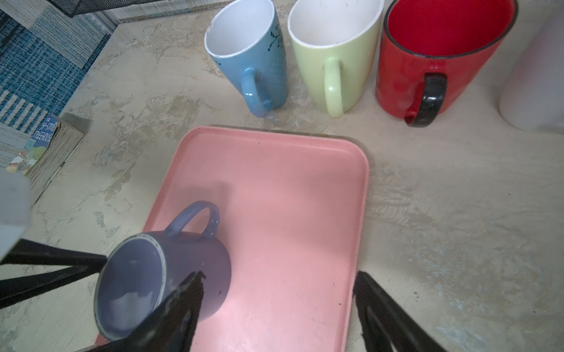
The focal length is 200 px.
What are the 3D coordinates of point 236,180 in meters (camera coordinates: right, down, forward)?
(-0.056, 0.009, 0.264)

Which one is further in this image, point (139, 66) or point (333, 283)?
point (139, 66)

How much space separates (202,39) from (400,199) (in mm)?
450

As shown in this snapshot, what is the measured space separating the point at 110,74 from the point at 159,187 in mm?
385

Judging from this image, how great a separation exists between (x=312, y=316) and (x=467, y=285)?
0.436 feet

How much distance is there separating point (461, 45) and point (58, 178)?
0.657 metres

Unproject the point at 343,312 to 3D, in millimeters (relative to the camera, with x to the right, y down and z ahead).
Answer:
(59, 119, 180)

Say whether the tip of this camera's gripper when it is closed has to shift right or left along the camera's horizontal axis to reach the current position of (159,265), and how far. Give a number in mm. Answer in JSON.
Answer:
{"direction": "left", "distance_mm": 92}

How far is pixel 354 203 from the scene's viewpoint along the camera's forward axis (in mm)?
209

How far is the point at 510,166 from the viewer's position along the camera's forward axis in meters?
0.183

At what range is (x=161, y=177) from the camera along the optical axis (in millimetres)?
310

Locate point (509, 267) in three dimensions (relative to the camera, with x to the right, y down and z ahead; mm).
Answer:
(188, 72, 161)

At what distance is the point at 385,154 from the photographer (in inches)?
8.64

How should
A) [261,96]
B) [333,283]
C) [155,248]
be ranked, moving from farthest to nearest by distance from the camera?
[261,96] → [333,283] → [155,248]

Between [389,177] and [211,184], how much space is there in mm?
219

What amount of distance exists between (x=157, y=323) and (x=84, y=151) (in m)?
0.491

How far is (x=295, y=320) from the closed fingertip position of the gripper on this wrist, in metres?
0.127

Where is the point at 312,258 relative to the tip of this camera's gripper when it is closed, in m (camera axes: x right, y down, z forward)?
(0.036, 0.032, 0.110)

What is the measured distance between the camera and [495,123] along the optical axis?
7.81 inches

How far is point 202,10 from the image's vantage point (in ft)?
1.464

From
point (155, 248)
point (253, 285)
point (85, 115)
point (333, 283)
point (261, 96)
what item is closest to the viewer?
point (155, 248)

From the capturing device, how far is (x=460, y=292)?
0.541 ft

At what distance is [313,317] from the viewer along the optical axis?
0.612ft

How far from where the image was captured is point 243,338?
0.651 feet

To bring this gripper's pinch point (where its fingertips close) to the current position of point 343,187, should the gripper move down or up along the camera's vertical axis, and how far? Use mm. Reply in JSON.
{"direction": "up", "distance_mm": 36}

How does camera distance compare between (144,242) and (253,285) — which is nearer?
(144,242)

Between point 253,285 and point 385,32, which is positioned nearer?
point 385,32
